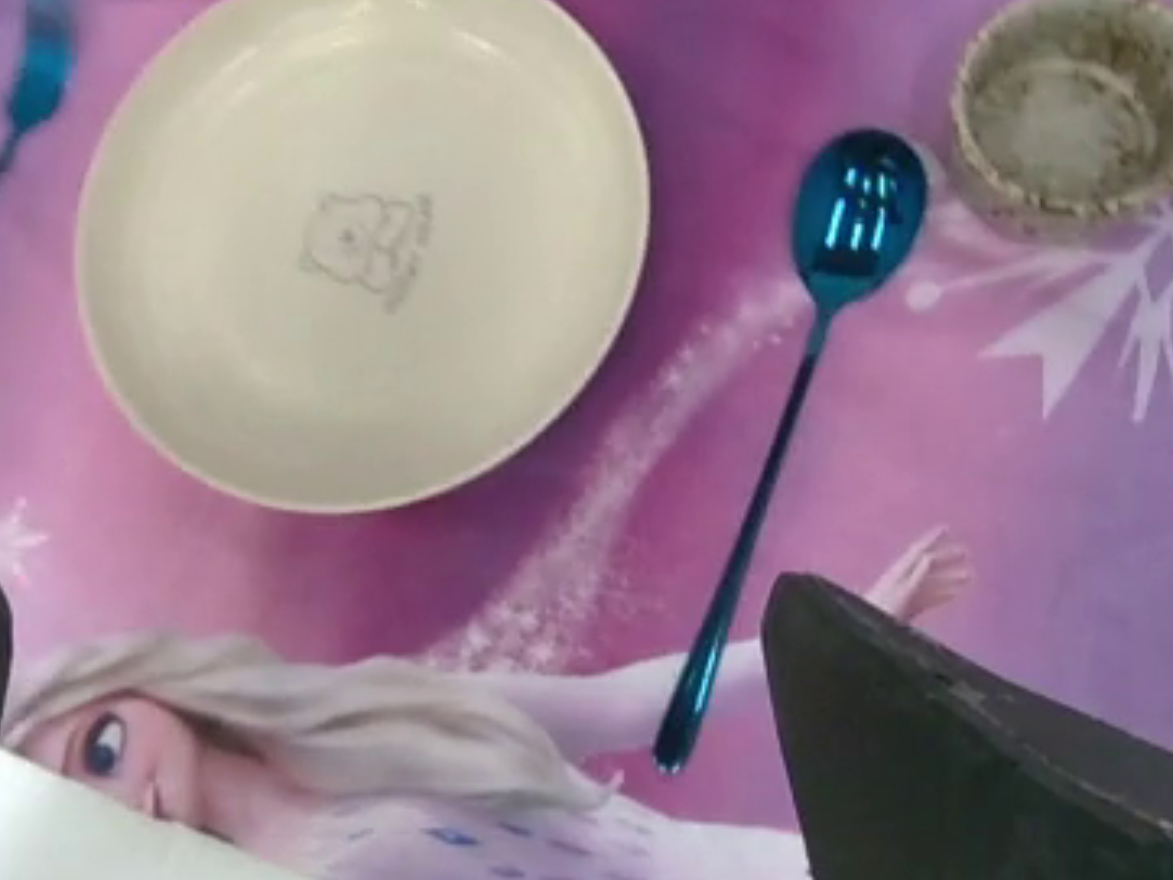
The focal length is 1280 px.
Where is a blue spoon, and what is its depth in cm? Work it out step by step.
Position in the image: (859, 206)
Opposite edges: (671, 770), (883, 135)
Apparent span = √((883 - 671)² + (770 - 135)²) = 669 px
Actual span ≈ 20.8 cm
Distance = focal length · actual span / apparent span = 1280 · 20.8 / 669 = 39.8 cm
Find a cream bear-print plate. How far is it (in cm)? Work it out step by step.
Position in the image: (362, 222)
Opposite edges: (151, 440), (572, 20)
Apparent span = √((572 - 151)² + (440 - 20)²) = 595 px
Actual span ≈ 20.2 cm
Distance = focal length · actual span / apparent span = 1280 · 20.2 / 595 = 43.5 cm
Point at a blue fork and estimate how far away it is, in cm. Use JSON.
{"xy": [50, 53], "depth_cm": 50.4}
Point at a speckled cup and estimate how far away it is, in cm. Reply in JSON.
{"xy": [1090, 92], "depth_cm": 39.7}
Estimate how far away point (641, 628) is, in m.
0.40
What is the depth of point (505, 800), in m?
0.40
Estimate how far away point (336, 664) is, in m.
0.42
